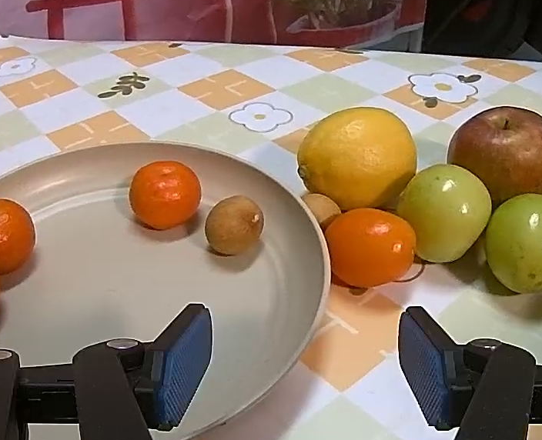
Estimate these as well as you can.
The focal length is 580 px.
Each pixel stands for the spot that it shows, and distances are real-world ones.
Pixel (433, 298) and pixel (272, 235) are 8.2 cm apart.
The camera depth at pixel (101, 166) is 31.1 cm.
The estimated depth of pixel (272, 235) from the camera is 28.0 cm.
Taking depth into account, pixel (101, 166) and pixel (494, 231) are 20.9 cm apart.
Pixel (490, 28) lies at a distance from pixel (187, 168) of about 126.4 cm.
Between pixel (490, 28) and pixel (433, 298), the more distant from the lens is pixel (490, 28).
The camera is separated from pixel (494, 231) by 25.4 cm.
